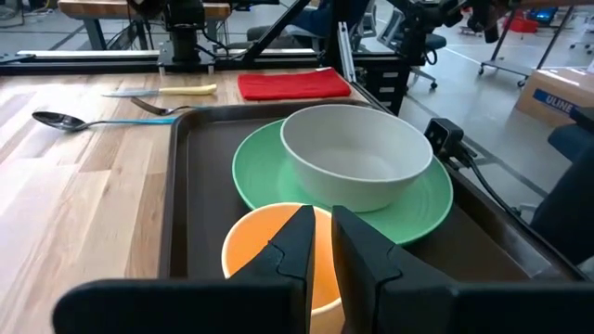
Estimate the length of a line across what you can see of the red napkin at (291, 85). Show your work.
Real size ≈ 23.6 cm
Edges: (239, 88), (345, 82)
Apparent size = √((345 − 239)² + (88 − 82)²) = 106 px
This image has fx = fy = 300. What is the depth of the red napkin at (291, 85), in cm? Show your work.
Depth = focal length × real size ÷ apparent size = 300 × 23.6 ÷ 106 = 66.8 cm
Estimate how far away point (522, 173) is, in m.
2.09
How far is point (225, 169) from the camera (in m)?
0.41
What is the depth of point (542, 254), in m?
0.29
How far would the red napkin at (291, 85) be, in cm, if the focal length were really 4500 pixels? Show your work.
Depth = focal length × real size ÷ apparent size = 4500 × 23.6 ÷ 106 = 1001.9 cm
